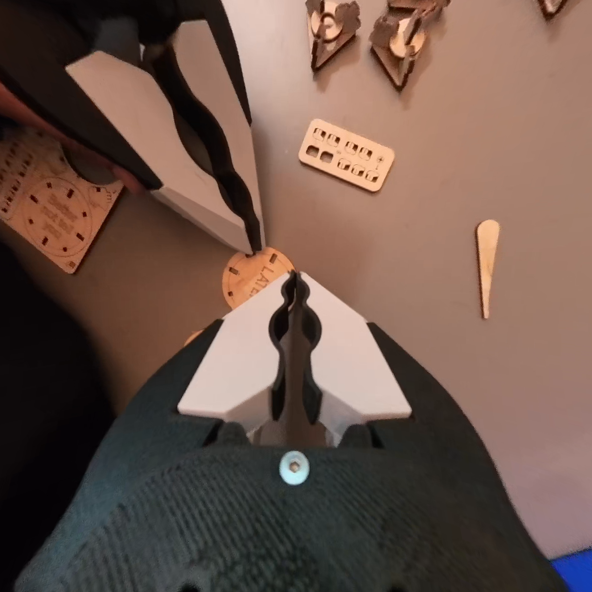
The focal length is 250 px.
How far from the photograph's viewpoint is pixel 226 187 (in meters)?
0.137

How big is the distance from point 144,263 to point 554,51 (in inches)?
10.65

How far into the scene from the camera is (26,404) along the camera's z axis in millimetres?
150

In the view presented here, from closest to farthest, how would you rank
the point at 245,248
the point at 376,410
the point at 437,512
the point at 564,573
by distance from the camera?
the point at 437,512
the point at 376,410
the point at 245,248
the point at 564,573

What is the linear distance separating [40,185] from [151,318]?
11.7cm

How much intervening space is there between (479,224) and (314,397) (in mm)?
148

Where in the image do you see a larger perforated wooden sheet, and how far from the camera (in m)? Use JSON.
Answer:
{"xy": [48, 208], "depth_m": 0.173}

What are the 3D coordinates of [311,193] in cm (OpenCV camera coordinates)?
(1.0, -6.5, 15.7)

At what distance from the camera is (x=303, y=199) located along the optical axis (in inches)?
6.24

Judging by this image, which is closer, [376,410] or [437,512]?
[437,512]

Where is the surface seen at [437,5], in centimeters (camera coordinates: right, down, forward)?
(7.4, -15.2, 13.0)

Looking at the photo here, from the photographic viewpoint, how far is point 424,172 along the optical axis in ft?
0.487

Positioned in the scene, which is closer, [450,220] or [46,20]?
[46,20]

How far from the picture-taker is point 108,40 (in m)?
0.087

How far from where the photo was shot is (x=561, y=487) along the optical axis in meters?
0.171

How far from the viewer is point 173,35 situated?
99 mm

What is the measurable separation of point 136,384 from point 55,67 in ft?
0.625

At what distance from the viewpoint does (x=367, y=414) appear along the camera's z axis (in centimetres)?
6.4
